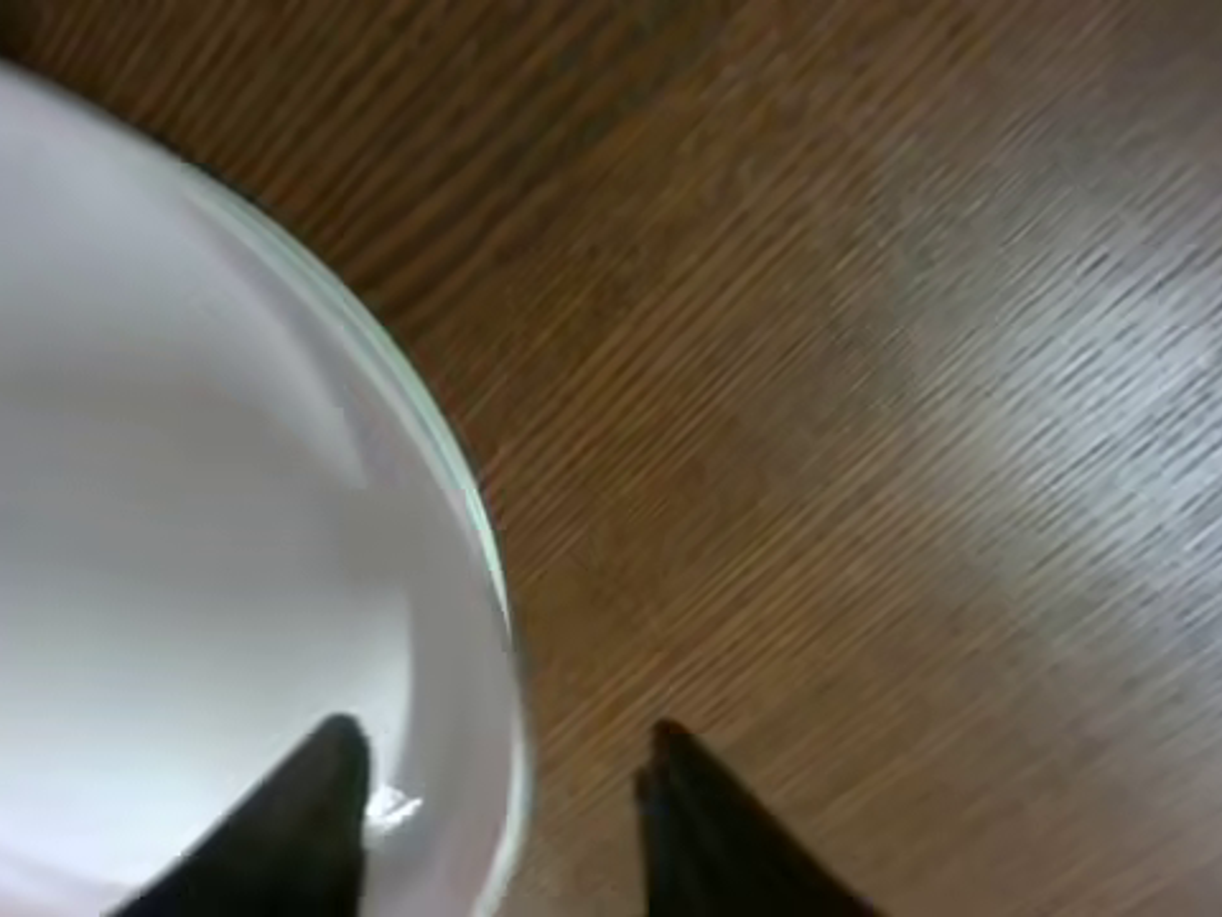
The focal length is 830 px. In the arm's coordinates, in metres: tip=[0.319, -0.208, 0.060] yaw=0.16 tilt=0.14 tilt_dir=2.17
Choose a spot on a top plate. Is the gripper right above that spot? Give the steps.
Top plate: at (26, 459)
Where the gripper would land: (522, 528)
Offset right in the picture ~ -0.098 m
Offset up in the picture ~ 0.013 m
Picture right, in the arm's axes = (cos(yaw), sin(yaw)) = (cos(0.16), sin(0.16)) = (0.987, 0.159)
Picture up, in the arm's axes = (-sin(yaw), cos(yaw)) = (-0.159, 0.987)
Move = offset right * picture right + offset up * picture up = -0.098 * (0.987, 0.159) + 0.013 * (-0.159, 0.987) = (-0.099, -0.003) m
New position = tip + move = (0.319, -0.208) + (-0.099, -0.003) = (0.220, -0.211) m
Length of the move = sqrt((-0.099)**2 + (-0.003)**2) = 0.099 m
Lined up (within 0.02 m)? 0.099 >= 0.02, so no
